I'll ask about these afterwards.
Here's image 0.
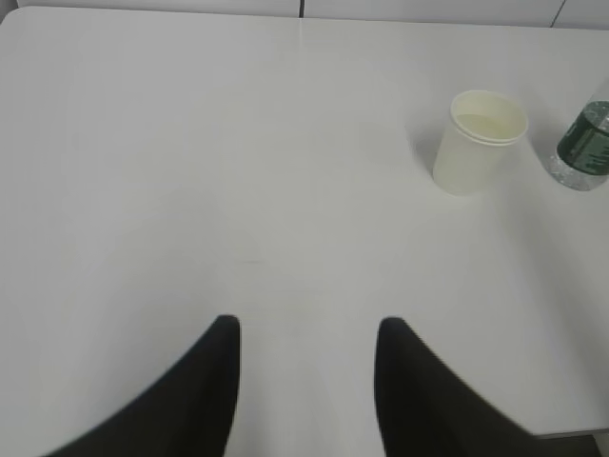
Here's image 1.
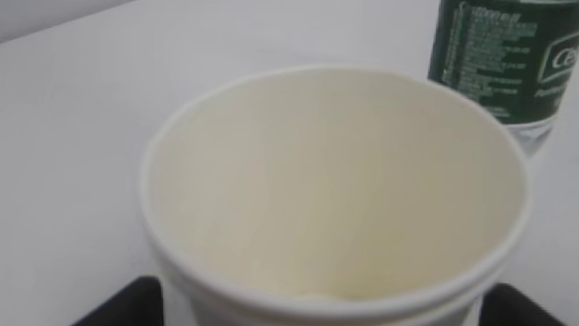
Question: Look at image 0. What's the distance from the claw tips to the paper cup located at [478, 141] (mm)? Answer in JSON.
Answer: {"estimate_mm": 340}

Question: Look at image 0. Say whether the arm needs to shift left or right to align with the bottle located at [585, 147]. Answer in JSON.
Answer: {"estimate": "right"}

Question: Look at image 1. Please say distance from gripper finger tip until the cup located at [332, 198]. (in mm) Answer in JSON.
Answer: {"estimate_mm": 28}

